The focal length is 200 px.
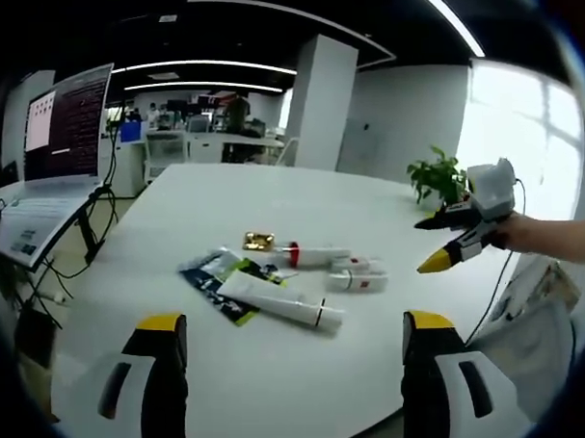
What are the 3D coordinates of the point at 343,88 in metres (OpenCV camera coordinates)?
(0.775, -2.011, 2.601)

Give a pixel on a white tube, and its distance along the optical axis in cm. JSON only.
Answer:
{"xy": [280, 301], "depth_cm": 27.4}

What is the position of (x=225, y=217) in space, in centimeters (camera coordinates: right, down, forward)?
(-17.9, -0.6, 52.3)

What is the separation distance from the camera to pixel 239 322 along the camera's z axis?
0.251 m

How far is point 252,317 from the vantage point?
0.265 m

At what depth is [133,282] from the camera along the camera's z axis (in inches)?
10.11

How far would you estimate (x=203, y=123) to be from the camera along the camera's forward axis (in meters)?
3.510

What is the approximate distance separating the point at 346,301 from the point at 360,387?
0.157 meters

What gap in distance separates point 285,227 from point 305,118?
2.635 meters

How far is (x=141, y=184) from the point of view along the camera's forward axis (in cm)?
210.9

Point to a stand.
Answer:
[87, 232]

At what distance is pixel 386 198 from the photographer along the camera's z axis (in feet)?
3.217

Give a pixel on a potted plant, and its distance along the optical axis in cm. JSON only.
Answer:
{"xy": [439, 174], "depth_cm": 83.3}

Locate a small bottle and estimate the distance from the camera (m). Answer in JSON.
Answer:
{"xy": [359, 278], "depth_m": 0.341}

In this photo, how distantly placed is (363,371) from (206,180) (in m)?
0.810

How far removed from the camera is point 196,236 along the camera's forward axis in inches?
16.49

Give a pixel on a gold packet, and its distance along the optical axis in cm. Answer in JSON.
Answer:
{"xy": [258, 242], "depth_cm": 44.4}

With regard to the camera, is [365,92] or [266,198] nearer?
[266,198]

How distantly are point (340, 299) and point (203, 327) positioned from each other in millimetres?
222

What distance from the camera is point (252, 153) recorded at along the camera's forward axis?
322.8cm

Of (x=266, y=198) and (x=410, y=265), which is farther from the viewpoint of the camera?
(x=266, y=198)

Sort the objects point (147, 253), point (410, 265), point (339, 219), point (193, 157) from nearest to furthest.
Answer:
point (147, 253) < point (410, 265) < point (339, 219) < point (193, 157)

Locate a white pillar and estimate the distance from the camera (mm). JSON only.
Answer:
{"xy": [319, 102], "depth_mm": 2630}
